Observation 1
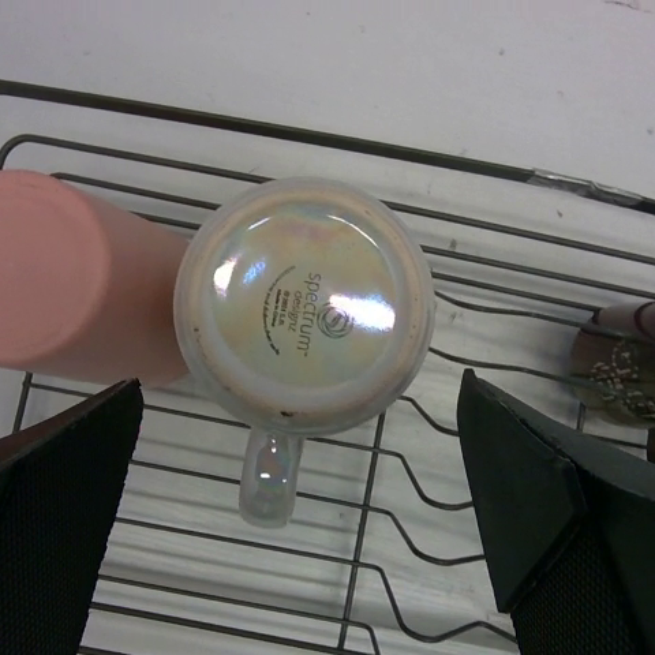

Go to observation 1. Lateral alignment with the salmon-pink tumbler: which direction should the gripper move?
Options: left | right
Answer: left
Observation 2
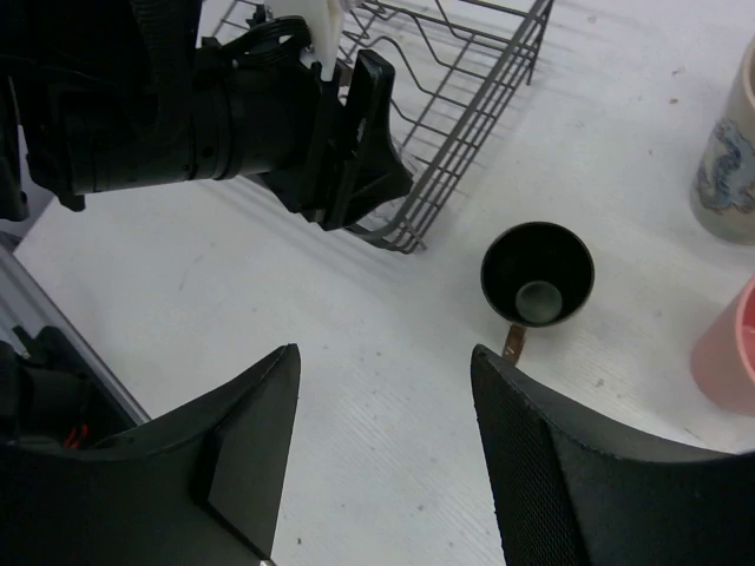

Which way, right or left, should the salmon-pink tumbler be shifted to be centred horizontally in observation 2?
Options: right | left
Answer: left
